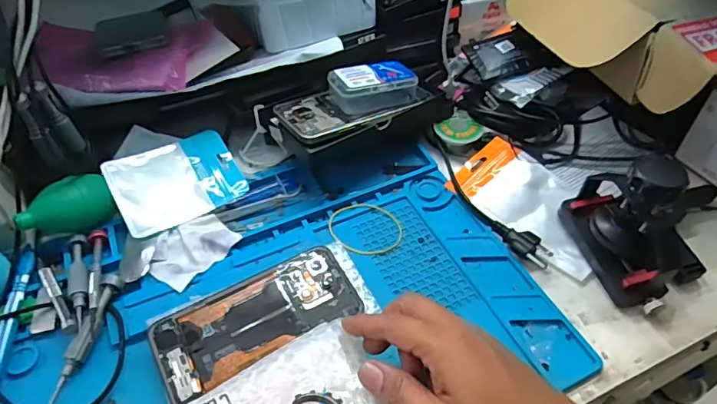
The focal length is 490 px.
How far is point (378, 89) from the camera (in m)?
0.51
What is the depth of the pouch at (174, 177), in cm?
49.4
